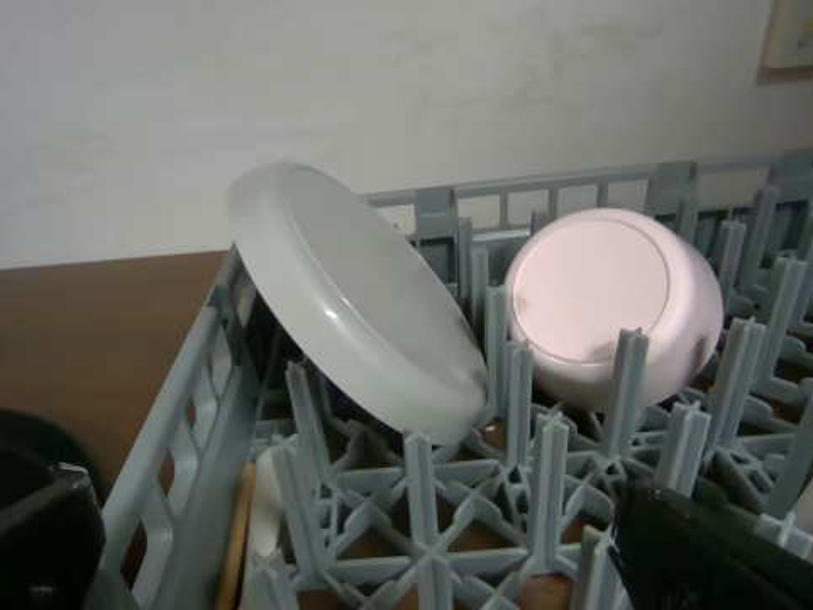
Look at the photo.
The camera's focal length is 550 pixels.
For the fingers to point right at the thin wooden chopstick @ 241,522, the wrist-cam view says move down.
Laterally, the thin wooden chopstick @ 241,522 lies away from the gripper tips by 0.06 meters left.
